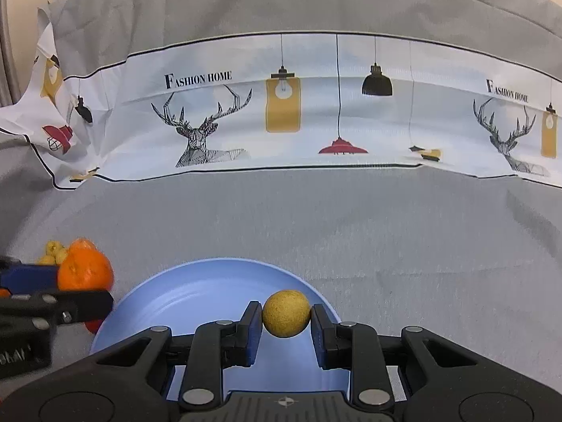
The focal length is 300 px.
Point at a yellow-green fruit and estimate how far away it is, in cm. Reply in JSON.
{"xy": [286, 310], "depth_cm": 13.9}
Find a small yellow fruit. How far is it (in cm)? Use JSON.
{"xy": [53, 247], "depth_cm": 28.9}
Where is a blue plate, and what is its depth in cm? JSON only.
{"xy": [188, 295], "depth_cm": 25.5}
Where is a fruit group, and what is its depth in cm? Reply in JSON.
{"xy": [86, 268], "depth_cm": 14.5}
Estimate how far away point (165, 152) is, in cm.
49.8
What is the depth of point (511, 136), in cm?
47.7
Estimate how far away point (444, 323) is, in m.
0.229
